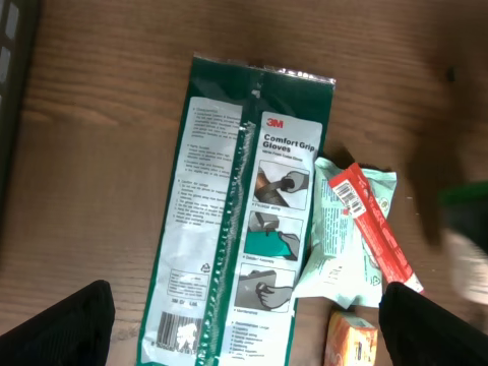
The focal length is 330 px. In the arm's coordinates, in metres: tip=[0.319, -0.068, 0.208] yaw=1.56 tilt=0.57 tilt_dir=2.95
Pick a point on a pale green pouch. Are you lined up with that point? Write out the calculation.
Pale green pouch: at (342, 275)
Going straight down, the gripper lands at: (217, 244)
Gap right in the image ≈ 0.107 m
Gap up in the image ≈ -0.025 m
Image right, in the arm's axes = (cos(yaw), sin(yaw)) = (cos(1.56), sin(1.56)) = (0.011, 1.000)
Image up, in the arm's axes = (-sin(yaw), cos(yaw)) = (-1.000, 0.011)
Move = gap right * image right + gap up * image up = 0.107 * (0.011, 1.000) + (-0.025) * (-1.000, 0.011) = (0.026, 0.107) m
Goal = tip + move = (0.319, -0.068) + (0.026, 0.107) = (0.345, 0.039) m
Length of the move = sqrt(0.026^2 + 0.107^2) = 0.110 m
Lined up (within 0.02 m)? 0.110 >= 0.02, so no
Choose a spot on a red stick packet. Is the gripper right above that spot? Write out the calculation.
Red stick packet: at (349, 183)
Going straight down, the gripper lands at: (217, 244)
Gap right in the image ≈ 0.111 m
Gap up in the image ≈ 0.054 m
Image right, in the arm's axes = (cos(yaw), sin(yaw)) = (cos(1.56), sin(1.56)) = (0.011, 1.000)
Image up, in the arm's axes = (-sin(yaw), cos(yaw)) = (-1.000, 0.011)
Move = gap right * image right + gap up * image up = 0.111 * (0.011, 1.000) + 0.054 * (-1.000, 0.011) = (-0.053, 0.112) m
Goal = tip + move = (0.319, -0.068) + (-0.053, 0.112) = (0.266, 0.044) m
Length of the move = sqrt((-0.053)^2 + 0.112^2) = 0.124 m
Lined up (within 0.02 m)? 0.124 >= 0.02, so no
